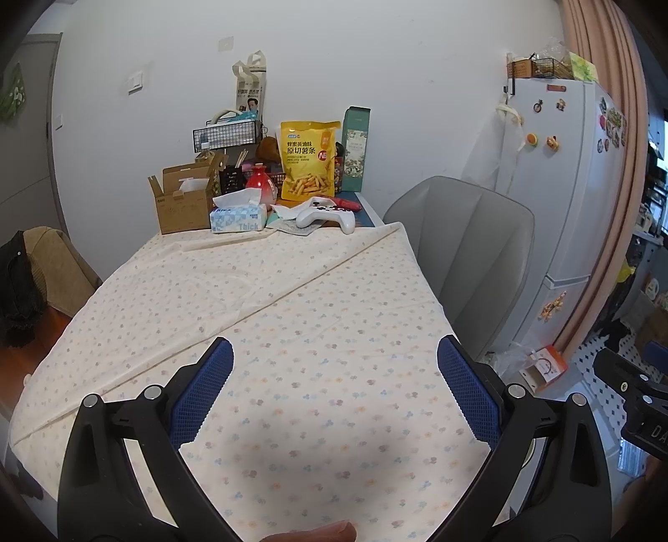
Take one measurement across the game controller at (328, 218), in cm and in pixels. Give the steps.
Actual size ≈ 14.8 cm
Opposite edges: (299, 214), (355, 222)
Apparent size = sqrt((355 - 299)^2 + (222 - 214)^2) = 57 px
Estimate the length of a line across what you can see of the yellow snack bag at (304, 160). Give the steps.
Actual size ≈ 18.1 cm
Opposite edges: (281, 160), (334, 161)
Apparent size = sqrt((334 - 281)^2 + (161 - 160)^2) = 53 px
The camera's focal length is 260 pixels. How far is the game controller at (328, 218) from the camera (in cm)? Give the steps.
Depth = focal length * actual size / apparent size = 260 * 14.8 / 57 = 67.5 cm
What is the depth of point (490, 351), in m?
1.044
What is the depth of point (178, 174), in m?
0.612
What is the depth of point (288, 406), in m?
0.253
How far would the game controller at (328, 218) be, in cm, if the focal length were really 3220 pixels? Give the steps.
Depth = focal length * actual size / apparent size = 3220 * 14.8 / 57 = 836.1 cm
